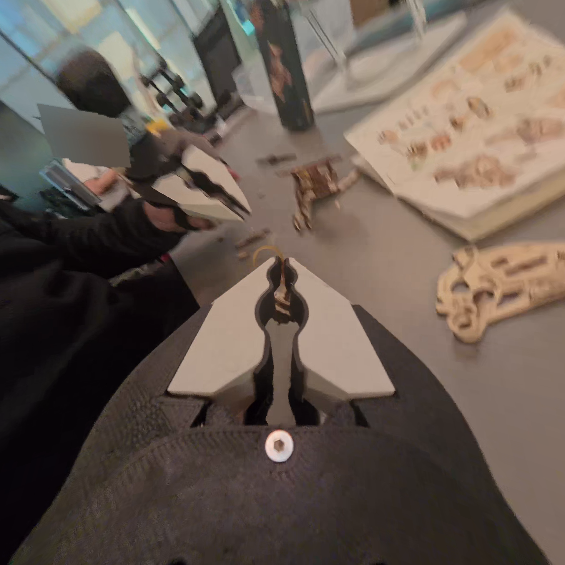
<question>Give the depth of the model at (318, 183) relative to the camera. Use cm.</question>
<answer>approximately 25.0cm</answer>
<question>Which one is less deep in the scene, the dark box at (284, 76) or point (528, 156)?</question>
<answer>point (528, 156)</answer>
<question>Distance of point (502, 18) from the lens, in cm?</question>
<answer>approximately 21.1cm</answer>
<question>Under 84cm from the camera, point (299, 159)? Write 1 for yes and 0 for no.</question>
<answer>1</answer>
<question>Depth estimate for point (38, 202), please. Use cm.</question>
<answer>approximately 276.4cm</answer>
